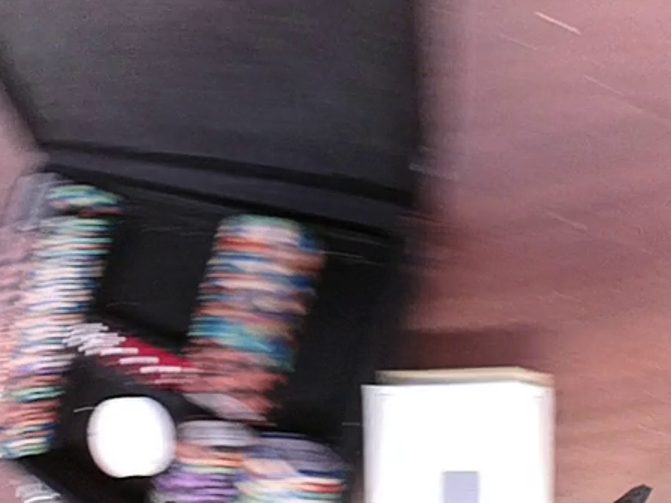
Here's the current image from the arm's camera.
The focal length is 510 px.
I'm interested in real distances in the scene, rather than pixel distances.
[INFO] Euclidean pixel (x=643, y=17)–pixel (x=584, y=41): 0.049 metres
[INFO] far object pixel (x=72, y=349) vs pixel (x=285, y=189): Pixel (x=72, y=349)
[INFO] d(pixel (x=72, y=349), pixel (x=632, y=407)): 0.315 metres
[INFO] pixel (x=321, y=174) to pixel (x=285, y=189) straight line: 0.019 metres
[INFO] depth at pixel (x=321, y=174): 0.241 metres
